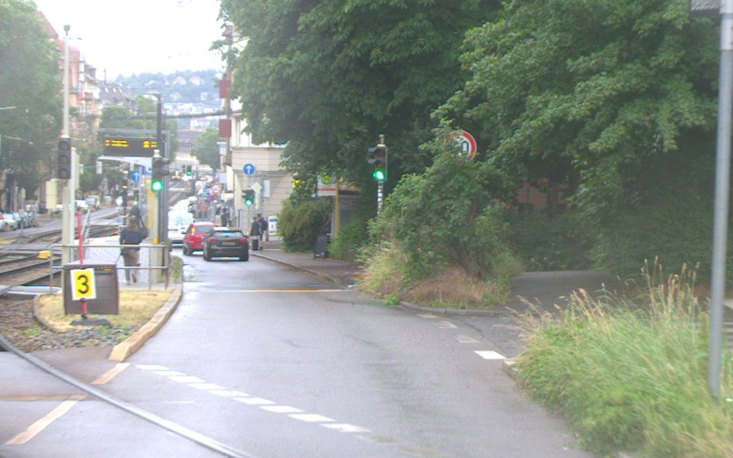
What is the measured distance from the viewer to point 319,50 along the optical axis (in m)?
53.0

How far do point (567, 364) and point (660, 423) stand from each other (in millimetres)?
4266

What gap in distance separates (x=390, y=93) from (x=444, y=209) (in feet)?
62.7

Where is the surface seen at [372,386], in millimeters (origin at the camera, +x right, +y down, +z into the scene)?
(47, 1294, 17810)

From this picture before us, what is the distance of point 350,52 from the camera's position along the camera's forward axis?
176 ft

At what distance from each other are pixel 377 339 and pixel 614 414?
10773 mm

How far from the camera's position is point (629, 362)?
14774 millimetres

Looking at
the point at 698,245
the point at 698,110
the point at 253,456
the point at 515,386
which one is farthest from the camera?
the point at 698,245

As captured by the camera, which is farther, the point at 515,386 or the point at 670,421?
the point at 515,386

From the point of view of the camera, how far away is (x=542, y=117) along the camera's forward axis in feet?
98.1

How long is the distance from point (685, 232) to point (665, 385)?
710 inches

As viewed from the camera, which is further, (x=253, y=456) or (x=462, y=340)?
(x=462, y=340)

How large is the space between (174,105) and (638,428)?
5561 centimetres

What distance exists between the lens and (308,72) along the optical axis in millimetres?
54451

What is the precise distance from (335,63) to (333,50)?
2.14 ft

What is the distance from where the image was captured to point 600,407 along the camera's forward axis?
48.7 ft

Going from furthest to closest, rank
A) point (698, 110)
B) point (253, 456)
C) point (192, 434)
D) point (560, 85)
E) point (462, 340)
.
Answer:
1. point (560, 85)
2. point (698, 110)
3. point (462, 340)
4. point (192, 434)
5. point (253, 456)

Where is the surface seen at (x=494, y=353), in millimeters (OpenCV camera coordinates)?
(1322, 1273, 22244)

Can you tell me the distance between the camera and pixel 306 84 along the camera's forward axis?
5459 centimetres

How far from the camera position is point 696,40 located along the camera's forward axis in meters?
29.8

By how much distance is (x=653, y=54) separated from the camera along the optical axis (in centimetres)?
3025

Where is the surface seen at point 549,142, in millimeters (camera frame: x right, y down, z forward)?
(2991, -1407, 35192)

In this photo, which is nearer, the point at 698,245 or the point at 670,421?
the point at 670,421
